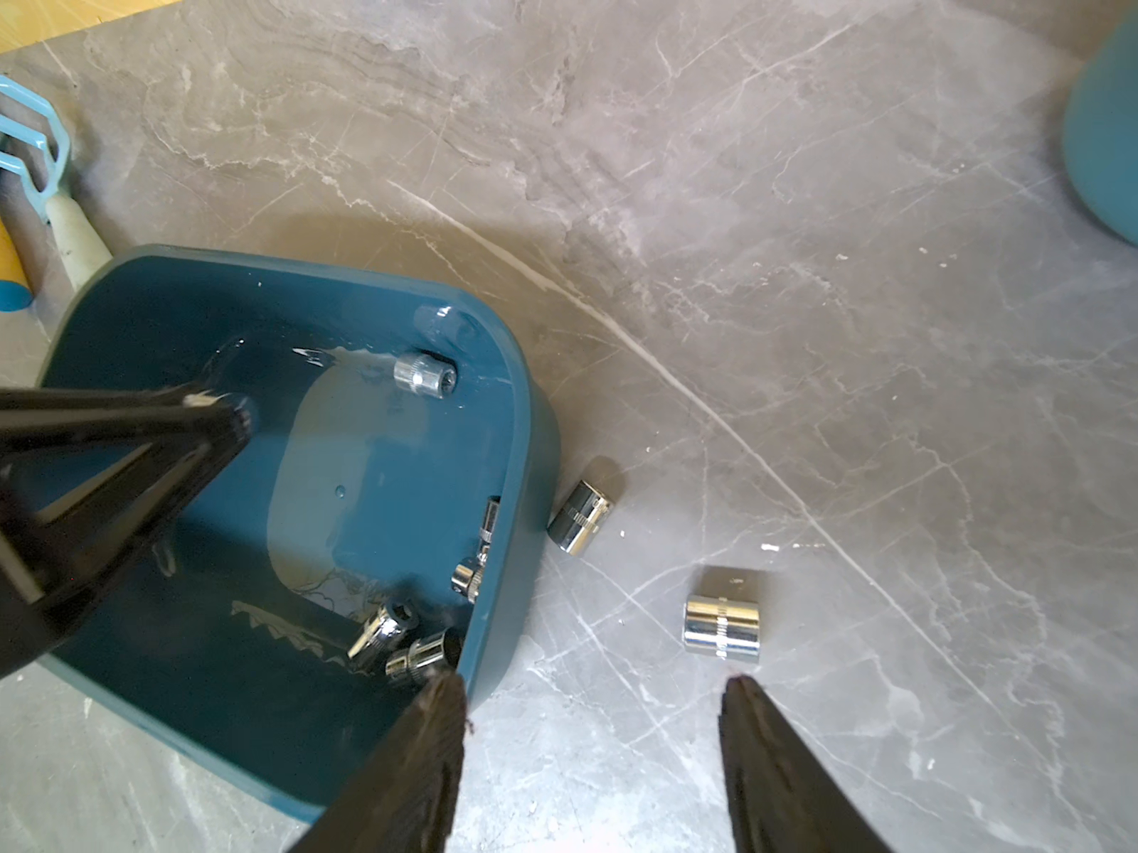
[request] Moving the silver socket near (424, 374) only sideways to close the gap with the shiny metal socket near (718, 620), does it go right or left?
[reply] Right.
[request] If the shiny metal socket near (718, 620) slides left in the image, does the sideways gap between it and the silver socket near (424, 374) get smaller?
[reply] Yes.
